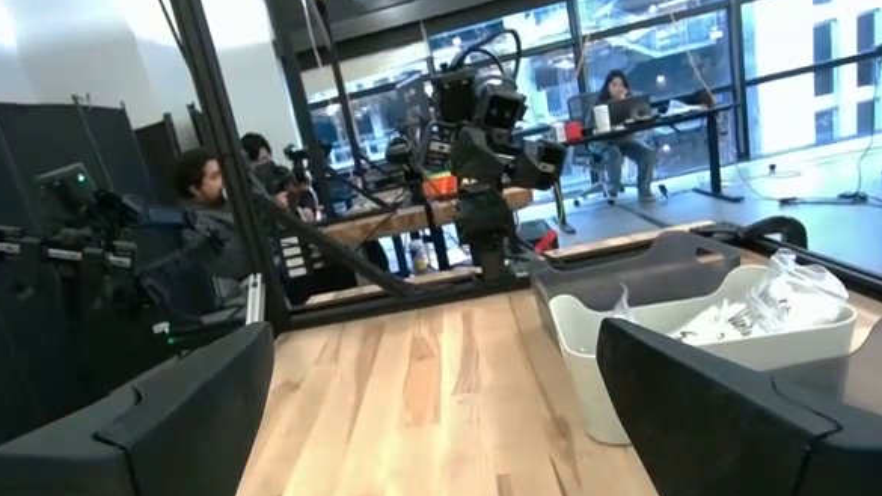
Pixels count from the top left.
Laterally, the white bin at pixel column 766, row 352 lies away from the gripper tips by 23.9 cm right.
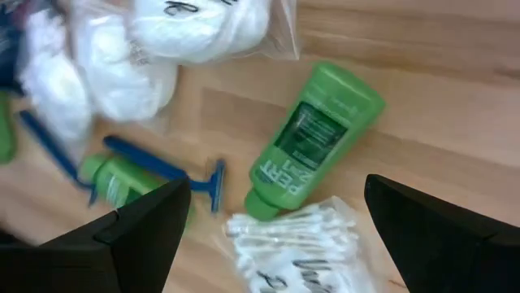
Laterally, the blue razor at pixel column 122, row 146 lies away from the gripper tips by 12.2 cm left.
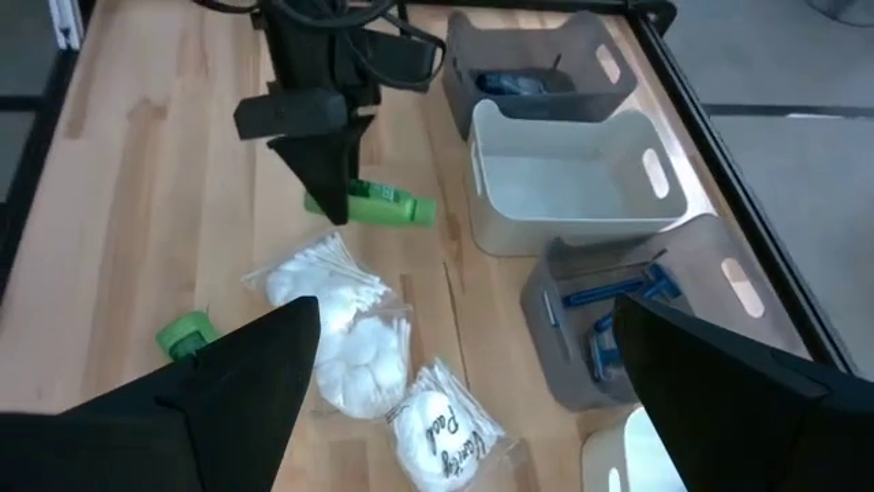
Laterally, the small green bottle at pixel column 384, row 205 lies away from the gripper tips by 4.8 cm left.
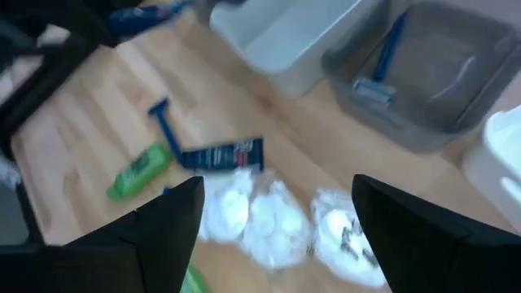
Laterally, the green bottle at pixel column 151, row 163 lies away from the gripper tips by 15.4 cm left.
